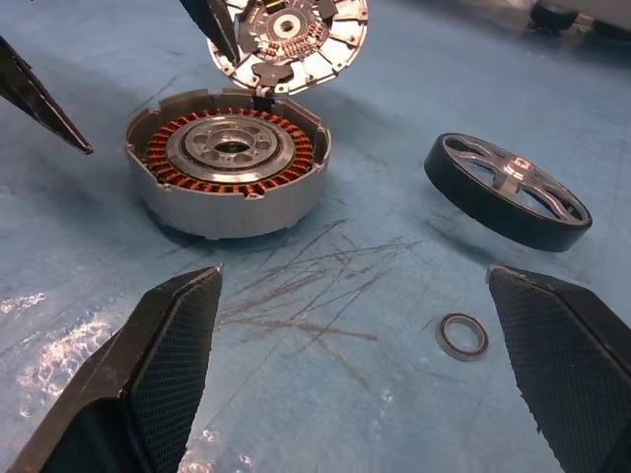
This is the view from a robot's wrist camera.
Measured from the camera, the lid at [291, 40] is 23 centimetres away.
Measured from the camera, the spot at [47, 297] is 15 centimetres away.
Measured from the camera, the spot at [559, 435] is 7 centimetres away.
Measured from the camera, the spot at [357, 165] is 24 centimetres away.
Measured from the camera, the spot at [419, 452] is 13 centimetres away.
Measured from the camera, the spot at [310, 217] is 20 centimetres away.
